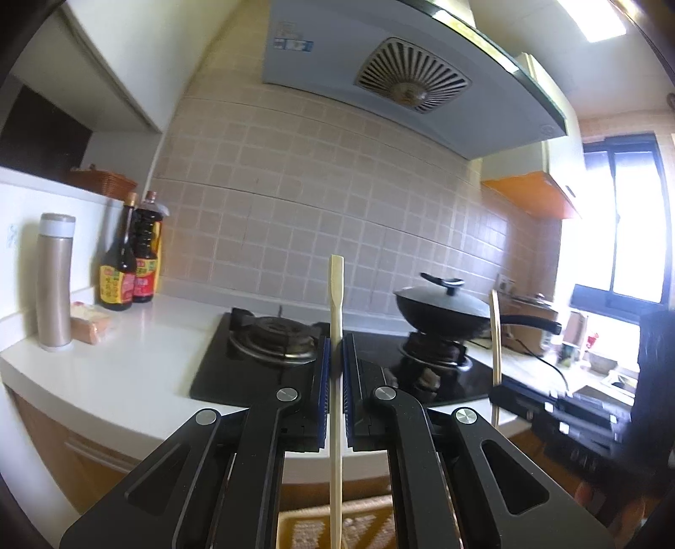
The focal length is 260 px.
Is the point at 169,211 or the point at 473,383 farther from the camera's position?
the point at 169,211

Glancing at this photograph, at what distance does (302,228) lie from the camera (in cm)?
78.8

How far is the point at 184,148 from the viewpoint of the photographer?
0.637 m

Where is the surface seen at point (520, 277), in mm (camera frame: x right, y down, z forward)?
(974, -15, 1127)

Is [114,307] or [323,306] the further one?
[323,306]

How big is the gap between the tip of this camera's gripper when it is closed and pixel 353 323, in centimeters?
73.0

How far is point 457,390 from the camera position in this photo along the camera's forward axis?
17.97 inches

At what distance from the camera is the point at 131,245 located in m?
0.480

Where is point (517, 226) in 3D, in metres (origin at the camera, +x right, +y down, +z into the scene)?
(0.920, -0.274, 1.076)

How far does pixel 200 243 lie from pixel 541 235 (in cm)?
160.5

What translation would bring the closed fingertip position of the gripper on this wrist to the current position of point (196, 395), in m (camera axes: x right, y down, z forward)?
(-0.181, 0.114, 0.144)

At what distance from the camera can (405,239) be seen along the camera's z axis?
89.5 cm

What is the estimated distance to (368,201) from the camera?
2.745 ft

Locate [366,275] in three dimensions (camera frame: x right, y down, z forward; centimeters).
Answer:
(10.0, -1.4, 87.1)

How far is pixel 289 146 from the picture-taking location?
28.98 inches

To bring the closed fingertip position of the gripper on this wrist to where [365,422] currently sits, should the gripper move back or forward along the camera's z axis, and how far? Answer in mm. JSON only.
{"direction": "back", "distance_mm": 61}

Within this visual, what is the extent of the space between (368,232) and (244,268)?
1.373 feet

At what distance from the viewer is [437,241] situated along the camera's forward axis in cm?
93.7

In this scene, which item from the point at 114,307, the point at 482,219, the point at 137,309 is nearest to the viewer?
the point at 114,307

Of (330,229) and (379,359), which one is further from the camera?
(330,229)

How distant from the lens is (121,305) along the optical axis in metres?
0.434

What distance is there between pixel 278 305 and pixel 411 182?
63.2 centimetres

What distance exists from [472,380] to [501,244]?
0.817m

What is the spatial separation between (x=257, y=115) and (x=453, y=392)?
932 millimetres

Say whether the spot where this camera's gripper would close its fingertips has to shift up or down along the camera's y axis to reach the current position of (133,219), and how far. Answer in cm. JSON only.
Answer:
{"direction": "up", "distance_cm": 18.0}

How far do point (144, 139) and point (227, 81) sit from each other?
338mm

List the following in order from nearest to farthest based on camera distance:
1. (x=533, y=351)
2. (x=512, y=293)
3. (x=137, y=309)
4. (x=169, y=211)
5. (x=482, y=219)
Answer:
(x=137, y=309)
(x=169, y=211)
(x=533, y=351)
(x=482, y=219)
(x=512, y=293)
